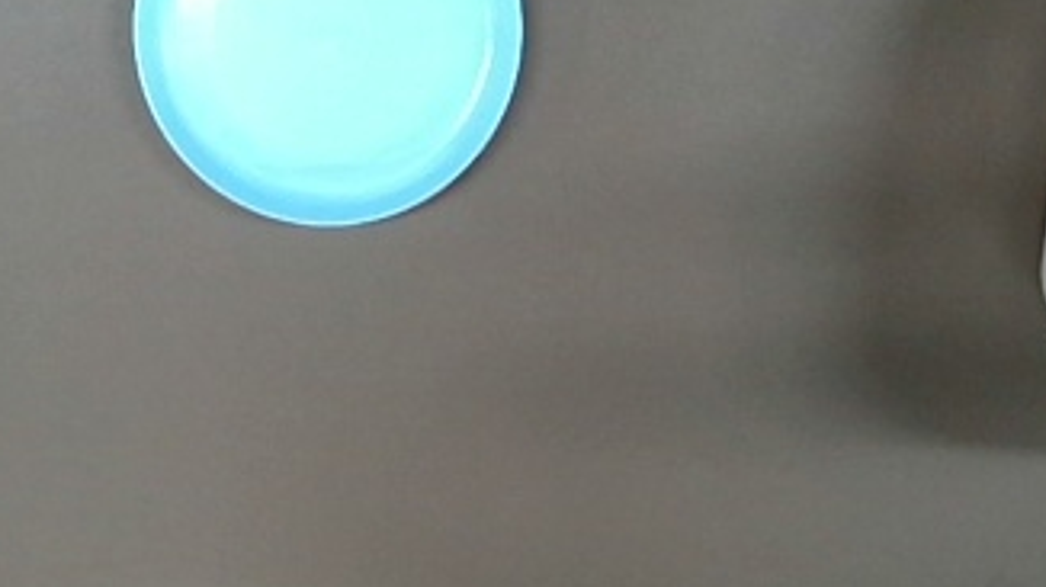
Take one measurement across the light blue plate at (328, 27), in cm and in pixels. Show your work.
Physical size ≈ 18.5 cm
Opposite edges: (136, 30), (521, 30)
Size in pixels = 521 - 136 = 385 px
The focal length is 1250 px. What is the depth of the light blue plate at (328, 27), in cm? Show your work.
Distance = focal length × physical size / size in pixels = 1250 × 18.5 / 385 = 60.1 cm
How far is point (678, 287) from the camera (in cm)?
63.0
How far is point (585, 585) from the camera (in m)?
0.66
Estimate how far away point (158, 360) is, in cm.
63.9
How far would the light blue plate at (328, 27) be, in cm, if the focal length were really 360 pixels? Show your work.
Distance = focal length × physical size / size in pixels = 360 × 18.5 / 385 = 17.3 cm
